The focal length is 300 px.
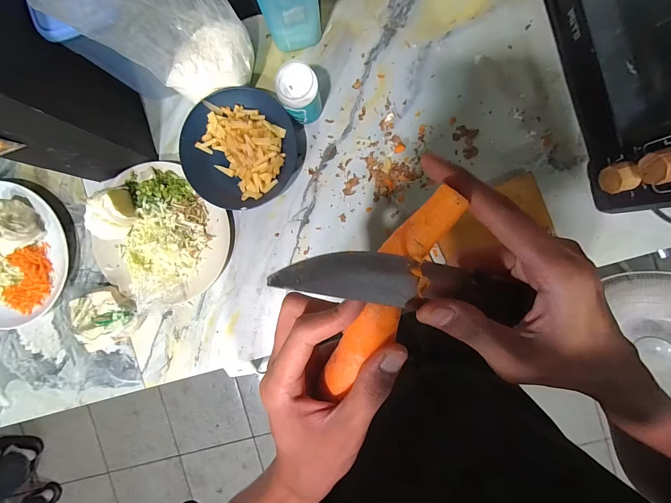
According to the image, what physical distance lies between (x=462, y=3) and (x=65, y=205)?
0.80 metres

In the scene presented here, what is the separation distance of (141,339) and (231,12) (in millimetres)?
565

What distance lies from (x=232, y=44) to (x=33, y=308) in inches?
23.49

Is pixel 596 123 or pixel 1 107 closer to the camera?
pixel 1 107

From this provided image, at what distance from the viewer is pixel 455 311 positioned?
15.0 cm

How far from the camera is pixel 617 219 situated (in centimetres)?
50.5

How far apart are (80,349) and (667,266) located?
2128mm

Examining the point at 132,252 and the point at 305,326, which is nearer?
the point at 305,326

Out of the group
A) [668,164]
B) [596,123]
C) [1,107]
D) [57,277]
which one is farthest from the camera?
[57,277]

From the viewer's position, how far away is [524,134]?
0.51 m

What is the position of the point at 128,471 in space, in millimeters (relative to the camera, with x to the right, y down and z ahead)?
(-1140, 1208, 1609)

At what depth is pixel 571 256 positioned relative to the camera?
5.54 inches

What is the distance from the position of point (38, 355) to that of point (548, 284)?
2.763 ft

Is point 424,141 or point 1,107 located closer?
point 1,107

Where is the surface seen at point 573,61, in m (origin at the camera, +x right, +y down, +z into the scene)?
(0.370, -0.296, 0.472)

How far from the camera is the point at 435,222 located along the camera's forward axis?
0.15 metres

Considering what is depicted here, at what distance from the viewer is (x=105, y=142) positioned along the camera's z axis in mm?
448

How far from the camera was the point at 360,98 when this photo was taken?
1.722ft

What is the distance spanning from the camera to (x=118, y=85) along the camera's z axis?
46.9 cm

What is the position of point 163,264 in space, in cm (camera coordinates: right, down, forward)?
(-29.8, 2.2, 50.9)

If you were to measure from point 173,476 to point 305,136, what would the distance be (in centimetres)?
194.3

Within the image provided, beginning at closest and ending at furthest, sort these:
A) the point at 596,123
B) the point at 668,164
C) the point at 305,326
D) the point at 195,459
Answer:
the point at 305,326 → the point at 668,164 → the point at 596,123 → the point at 195,459

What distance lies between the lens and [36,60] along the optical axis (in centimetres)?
35.0
